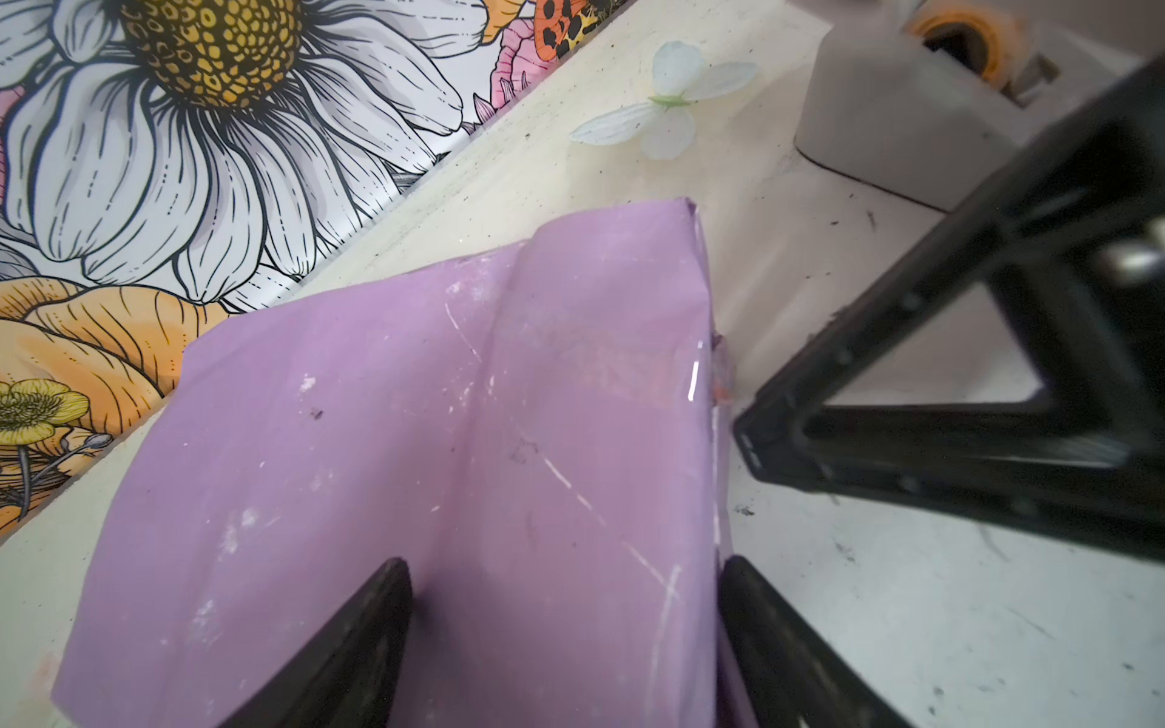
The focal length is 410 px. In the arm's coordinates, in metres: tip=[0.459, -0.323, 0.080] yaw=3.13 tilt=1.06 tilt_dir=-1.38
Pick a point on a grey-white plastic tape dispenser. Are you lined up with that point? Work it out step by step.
Grey-white plastic tape dispenser: at (883, 120)
Going straight down, the gripper lands at: (564, 587)
Gap right in the image ≈ 0.130 m
Gap up in the image ≈ 0.159 m
Image right, in the arm's axes = (cos(yaw), sin(yaw)) = (cos(3.13), sin(3.13)) = (-1.000, 0.012)
Image up, in the arm's axes = (-sin(yaw), cos(yaw)) = (-0.012, -1.000)
Move = gap right · image right + gap up · image up = 0.130 · (-1.000, 0.012) + 0.159 · (-0.012, -1.000) = (-0.132, -0.157) m
Target = tip + move = (0.459, -0.323) + (-0.132, -0.157) = (0.327, -0.480) m
Distance to move = √((-0.132)² + (-0.157)²) = 0.205 m
Lined up (within 0.02 m)? 0.205 ≥ 0.02, so no
